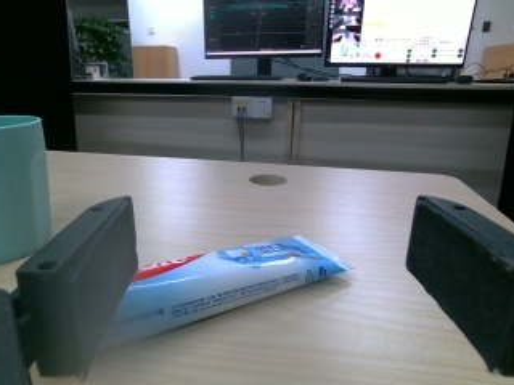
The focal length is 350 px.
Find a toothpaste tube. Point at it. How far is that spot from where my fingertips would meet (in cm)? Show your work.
Where the fingertips would meet: at (269, 212), depth ≈ 11.2 cm
Toothpaste tube: at (187, 289), depth ≈ 19.0 cm
Forward = object depth − fingertip depth = 19.0 − 11.2 = 7.8 cm
Right of the fingertips ≈ -3.9 cm
Down from the fingertips ≈ 4.7 cm
Distance = √(forward² + right² + down²) = √(7.8² + (-3.9)² + 4.7²) = 9.9 cm
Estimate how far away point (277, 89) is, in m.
1.127
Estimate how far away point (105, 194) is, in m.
0.403
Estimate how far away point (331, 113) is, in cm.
144.4
